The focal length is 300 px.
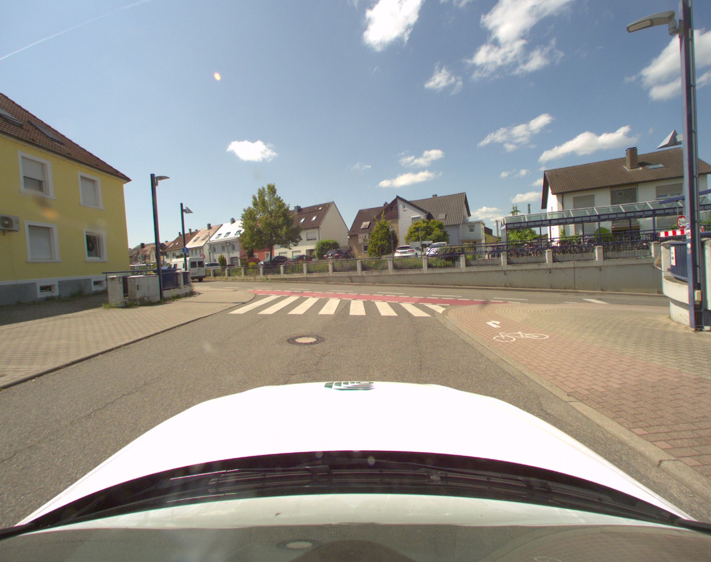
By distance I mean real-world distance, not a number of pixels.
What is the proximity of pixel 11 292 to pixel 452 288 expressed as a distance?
73.4 feet

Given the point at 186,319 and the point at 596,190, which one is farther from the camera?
the point at 596,190

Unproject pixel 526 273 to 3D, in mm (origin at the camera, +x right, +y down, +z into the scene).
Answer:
(11006, -486, 19953)

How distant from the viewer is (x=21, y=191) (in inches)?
494

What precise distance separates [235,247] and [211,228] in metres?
18.7

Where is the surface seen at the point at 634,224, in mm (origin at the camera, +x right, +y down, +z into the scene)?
(28080, -5653, 31364)

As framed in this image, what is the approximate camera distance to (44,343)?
5863 millimetres

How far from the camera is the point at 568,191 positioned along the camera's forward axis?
33.8 m

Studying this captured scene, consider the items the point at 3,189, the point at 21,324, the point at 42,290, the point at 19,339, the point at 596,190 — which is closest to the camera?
the point at 19,339

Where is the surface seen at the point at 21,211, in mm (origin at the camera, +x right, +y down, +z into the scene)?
(-14626, -3007, 12555)

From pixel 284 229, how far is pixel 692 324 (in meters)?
27.2

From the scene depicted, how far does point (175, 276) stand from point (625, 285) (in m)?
25.1

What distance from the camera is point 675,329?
18.5 ft

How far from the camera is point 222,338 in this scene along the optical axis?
645cm

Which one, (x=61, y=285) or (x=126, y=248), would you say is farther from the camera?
(x=126, y=248)

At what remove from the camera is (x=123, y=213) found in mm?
18840

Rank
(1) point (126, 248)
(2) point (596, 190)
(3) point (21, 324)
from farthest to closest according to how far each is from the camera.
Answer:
(2) point (596, 190) → (1) point (126, 248) → (3) point (21, 324)

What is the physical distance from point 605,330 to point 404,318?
14.4 ft

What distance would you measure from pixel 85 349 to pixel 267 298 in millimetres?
8263

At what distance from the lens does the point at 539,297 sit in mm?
16150

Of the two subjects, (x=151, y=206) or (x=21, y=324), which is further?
(x=151, y=206)

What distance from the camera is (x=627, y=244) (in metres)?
18.2

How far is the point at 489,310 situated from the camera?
33.1ft
